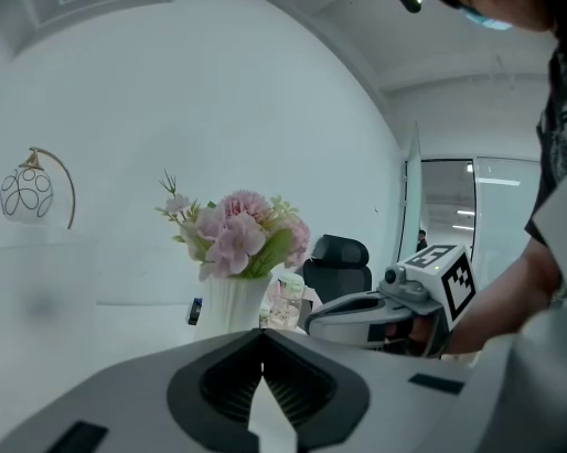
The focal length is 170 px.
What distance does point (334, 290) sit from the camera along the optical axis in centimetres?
81.9

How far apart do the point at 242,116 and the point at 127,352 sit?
777mm

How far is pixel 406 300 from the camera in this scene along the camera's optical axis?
155 millimetres

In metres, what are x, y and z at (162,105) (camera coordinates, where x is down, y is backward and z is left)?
(-0.391, -0.380, 0.352)

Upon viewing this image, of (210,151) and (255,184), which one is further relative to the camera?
(255,184)

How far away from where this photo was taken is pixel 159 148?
15.37 inches

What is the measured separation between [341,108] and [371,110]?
24.37 inches

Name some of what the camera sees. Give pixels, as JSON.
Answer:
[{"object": "white vase", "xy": [233, 304]}, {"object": "flowers", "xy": [237, 234]}]

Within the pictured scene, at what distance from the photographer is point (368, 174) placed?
1256 millimetres

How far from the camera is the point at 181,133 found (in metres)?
0.428

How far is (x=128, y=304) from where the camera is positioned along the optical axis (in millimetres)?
336

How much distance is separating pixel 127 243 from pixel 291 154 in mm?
699

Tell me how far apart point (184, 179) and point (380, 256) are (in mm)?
1684

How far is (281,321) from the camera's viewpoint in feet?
1.278

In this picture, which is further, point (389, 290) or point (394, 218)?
point (394, 218)

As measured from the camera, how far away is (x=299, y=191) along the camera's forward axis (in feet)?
2.482

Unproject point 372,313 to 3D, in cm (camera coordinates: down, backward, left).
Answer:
(8.3, -14.4, -9.0)

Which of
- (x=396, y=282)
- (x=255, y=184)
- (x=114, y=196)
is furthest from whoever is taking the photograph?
(x=255, y=184)
